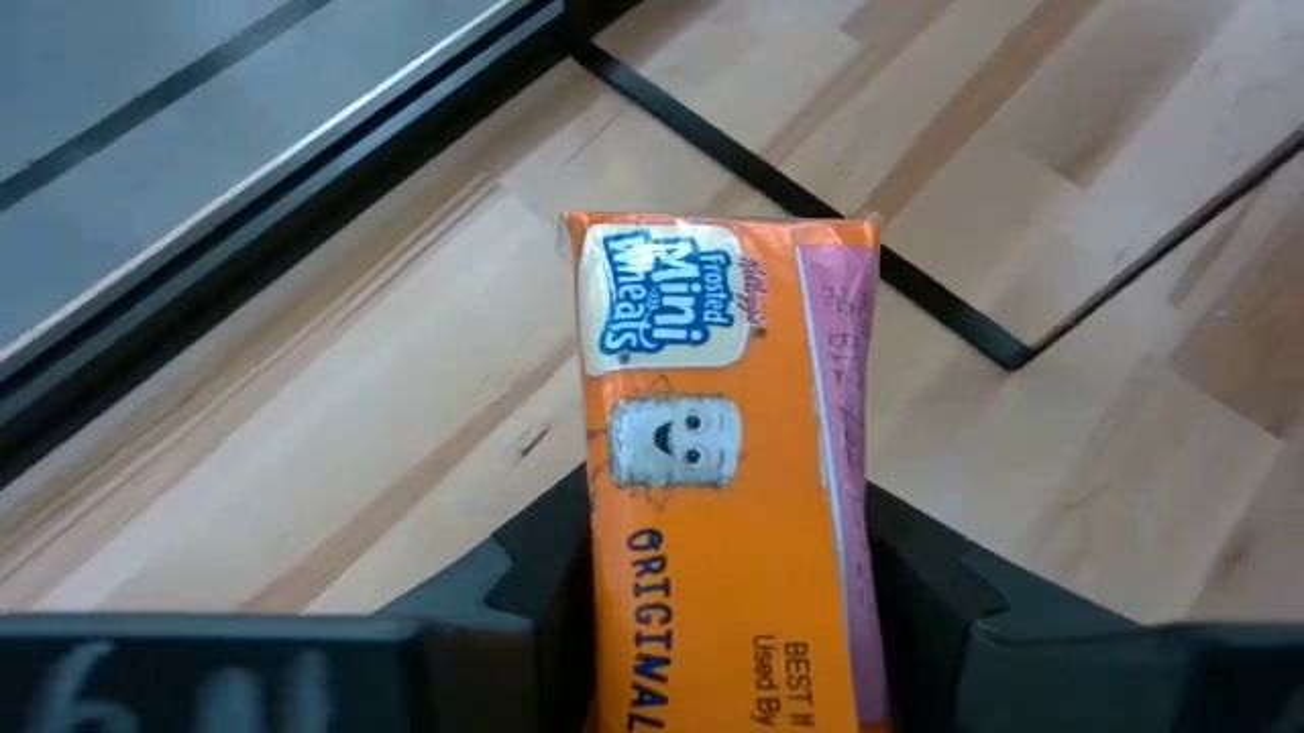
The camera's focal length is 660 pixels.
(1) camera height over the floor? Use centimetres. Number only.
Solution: 19.4
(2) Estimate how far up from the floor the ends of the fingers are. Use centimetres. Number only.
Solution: 8.5
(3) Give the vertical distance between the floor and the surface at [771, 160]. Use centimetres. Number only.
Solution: 0.0
